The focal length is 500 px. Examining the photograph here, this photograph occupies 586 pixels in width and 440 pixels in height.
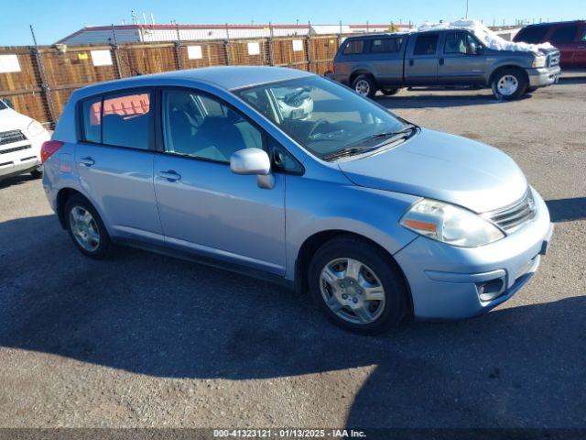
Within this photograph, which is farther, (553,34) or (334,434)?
(553,34)

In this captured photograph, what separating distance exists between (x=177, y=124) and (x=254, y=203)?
106 cm

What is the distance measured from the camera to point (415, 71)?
14.4 meters

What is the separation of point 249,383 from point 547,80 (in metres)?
13.0

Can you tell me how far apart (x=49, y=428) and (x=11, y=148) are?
20.6 ft

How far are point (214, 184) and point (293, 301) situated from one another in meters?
1.08

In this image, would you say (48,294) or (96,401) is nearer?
(96,401)

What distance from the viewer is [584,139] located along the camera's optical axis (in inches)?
335

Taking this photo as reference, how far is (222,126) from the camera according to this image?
374cm

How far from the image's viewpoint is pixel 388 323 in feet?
10.4

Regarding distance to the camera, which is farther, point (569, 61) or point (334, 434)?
point (569, 61)

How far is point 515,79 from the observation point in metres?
13.1

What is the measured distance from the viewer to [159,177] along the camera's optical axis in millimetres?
3924

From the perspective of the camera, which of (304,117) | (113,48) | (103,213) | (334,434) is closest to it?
(334,434)

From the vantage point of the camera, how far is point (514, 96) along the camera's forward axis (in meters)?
13.3

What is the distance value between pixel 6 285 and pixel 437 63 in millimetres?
12543

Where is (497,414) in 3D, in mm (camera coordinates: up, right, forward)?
(-1010, 1062, 2596)

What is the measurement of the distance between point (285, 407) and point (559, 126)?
915cm

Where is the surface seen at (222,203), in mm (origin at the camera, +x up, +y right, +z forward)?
(122, -511, 3600)

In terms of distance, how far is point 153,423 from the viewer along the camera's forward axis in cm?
275

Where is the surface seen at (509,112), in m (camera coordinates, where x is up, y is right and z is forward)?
(2.52, 5.08, 11.73)

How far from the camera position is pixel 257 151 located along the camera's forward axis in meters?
3.27

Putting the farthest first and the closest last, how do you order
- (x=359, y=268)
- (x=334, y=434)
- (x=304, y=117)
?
1. (x=304, y=117)
2. (x=359, y=268)
3. (x=334, y=434)
